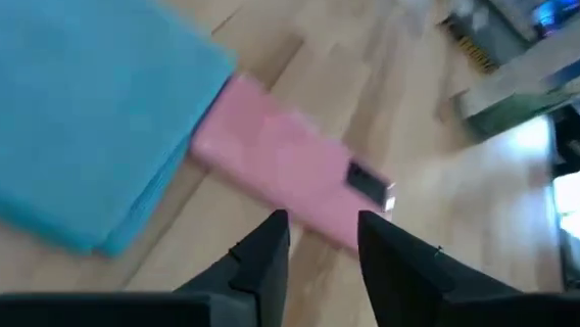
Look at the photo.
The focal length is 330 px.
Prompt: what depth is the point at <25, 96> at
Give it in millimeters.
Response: The camera is 153 mm from the point at <25, 96>.

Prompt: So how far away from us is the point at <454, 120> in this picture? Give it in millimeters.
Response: It's 353 mm away.

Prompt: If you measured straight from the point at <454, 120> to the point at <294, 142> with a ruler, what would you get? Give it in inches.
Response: That's roughly 8.7 in.

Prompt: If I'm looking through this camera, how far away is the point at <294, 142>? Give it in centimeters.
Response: Looks like 22.1 cm.

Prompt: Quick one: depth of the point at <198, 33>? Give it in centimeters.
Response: Depth: 21.2 cm.

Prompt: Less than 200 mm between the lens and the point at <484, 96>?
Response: No

